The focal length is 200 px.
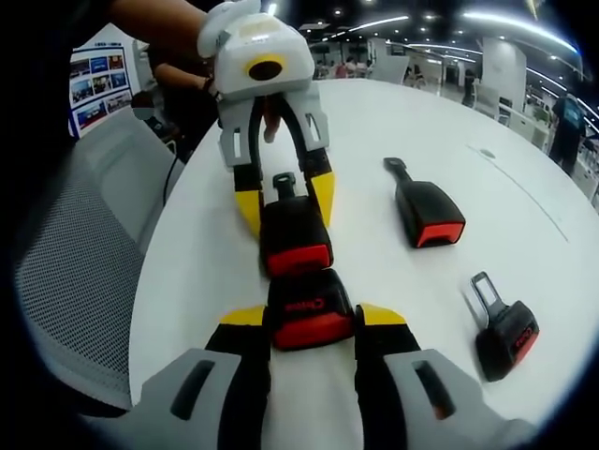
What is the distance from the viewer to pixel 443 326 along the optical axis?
9.9 centimetres

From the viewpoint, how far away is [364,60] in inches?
160.65

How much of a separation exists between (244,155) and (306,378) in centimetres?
17.5

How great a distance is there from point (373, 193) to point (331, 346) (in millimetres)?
164

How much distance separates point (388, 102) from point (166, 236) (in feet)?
2.50

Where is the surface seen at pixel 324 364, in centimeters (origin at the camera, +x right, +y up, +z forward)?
(1.1, -8.8, 10.0)

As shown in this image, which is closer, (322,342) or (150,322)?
(322,342)

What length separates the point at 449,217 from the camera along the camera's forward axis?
5.25 inches

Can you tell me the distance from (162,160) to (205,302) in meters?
0.34

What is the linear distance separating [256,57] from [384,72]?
1774 millimetres

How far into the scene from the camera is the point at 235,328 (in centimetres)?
7.9

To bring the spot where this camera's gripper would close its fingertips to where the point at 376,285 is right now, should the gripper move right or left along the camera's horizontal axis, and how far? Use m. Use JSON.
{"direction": "right", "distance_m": 0.048}

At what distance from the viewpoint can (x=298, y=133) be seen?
0.17 metres

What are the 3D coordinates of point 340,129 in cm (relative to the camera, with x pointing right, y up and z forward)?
(7.2, 19.4, 37.9)

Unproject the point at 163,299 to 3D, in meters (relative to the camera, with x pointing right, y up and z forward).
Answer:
(-0.136, -0.073, 0.143)

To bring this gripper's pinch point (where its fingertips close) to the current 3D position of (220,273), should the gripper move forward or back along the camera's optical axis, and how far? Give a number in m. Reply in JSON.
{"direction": "forward", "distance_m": 0.035}

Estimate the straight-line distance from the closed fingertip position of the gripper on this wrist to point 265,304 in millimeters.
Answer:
36

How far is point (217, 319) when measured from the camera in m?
0.13

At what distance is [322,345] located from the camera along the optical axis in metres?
0.11

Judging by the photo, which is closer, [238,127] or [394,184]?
[238,127]

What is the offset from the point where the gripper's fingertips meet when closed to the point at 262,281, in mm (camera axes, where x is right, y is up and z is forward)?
(-38, 15, 25)

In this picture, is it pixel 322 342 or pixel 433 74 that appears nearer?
pixel 322 342

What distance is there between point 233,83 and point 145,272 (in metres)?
0.21

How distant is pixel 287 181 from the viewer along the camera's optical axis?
0.23 m

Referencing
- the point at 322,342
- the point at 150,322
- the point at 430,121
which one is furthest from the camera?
the point at 430,121

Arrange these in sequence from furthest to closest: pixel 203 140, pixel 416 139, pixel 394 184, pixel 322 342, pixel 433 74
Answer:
pixel 433 74
pixel 203 140
pixel 416 139
pixel 394 184
pixel 322 342

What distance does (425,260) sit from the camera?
0.465 feet
